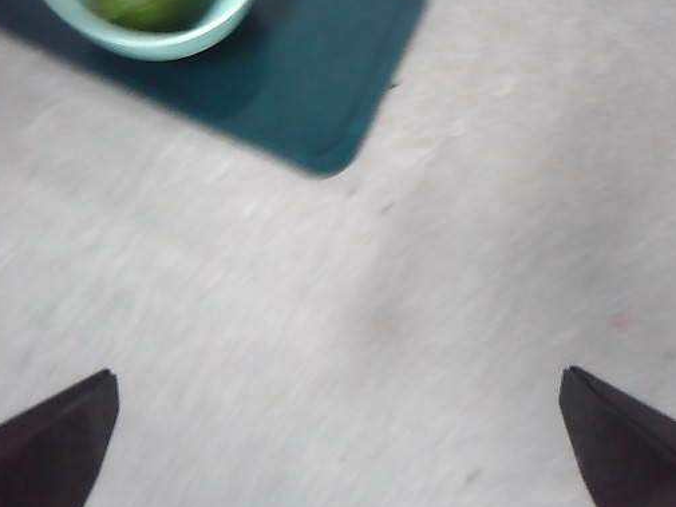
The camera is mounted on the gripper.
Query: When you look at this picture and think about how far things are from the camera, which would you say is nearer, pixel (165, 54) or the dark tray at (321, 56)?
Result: pixel (165, 54)
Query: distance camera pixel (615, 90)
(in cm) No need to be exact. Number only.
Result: 41
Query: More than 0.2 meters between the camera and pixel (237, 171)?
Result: yes
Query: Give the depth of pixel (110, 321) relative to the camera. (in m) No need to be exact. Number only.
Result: 0.35
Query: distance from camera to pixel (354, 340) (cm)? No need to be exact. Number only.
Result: 36
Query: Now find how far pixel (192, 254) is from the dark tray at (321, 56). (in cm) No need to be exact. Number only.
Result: 15
